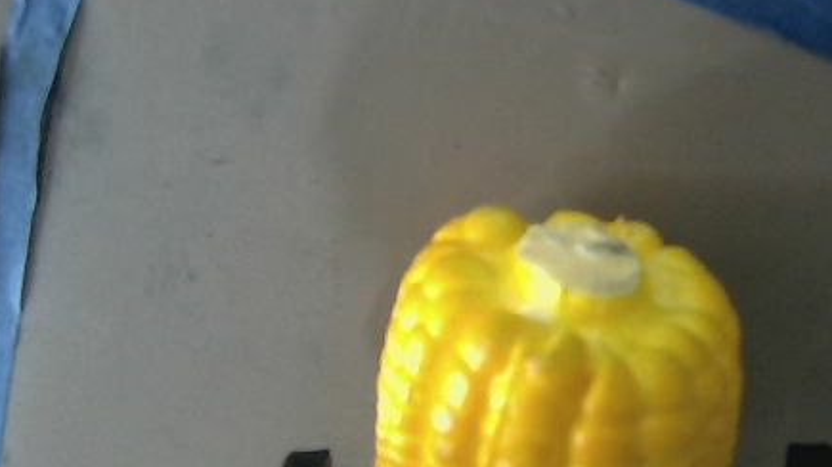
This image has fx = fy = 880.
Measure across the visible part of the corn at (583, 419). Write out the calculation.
Actual size ≈ 4.8 cm
Edge pixels: (376, 410), (736, 427)
Size in pixels = √((736 - 376)² + (427 - 410)²) = 360 px
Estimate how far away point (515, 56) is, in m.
0.131
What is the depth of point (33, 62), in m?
0.139
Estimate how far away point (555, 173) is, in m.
0.139
